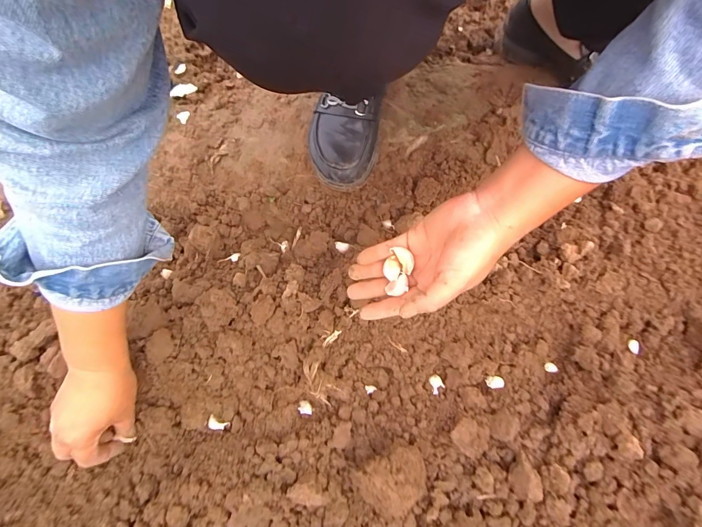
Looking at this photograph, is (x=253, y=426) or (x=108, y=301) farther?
(x=253, y=426)

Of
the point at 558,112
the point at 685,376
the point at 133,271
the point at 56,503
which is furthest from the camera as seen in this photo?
the point at 685,376

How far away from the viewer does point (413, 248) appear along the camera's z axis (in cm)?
35.2

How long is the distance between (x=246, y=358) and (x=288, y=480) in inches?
5.46

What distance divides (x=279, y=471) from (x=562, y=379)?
1.180 ft

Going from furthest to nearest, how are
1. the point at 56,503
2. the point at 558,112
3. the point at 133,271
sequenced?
1. the point at 56,503
2. the point at 133,271
3. the point at 558,112

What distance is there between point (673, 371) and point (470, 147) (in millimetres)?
390

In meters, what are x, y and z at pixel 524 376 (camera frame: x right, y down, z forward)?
(0.222, 0.144, 0.456)

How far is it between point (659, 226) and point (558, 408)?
296 mm

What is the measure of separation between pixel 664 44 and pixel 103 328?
485mm

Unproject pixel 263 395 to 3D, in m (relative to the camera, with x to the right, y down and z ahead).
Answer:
(-0.107, 0.161, 0.436)

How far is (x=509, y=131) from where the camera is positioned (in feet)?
1.79

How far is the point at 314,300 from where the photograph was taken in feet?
1.44

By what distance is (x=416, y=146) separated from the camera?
542 mm

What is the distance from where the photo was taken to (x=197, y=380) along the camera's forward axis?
1.454ft

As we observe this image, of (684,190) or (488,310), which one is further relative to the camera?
(684,190)

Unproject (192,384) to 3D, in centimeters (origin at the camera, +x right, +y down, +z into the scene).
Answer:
(-19.6, 15.0, 44.0)

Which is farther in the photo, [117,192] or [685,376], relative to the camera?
[685,376]

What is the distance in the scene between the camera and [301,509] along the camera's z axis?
1.235 ft

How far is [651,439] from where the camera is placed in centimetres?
39.8

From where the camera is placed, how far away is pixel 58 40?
166 millimetres

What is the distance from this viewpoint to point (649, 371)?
44.2 centimetres

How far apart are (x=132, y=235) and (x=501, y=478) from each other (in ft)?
1.46
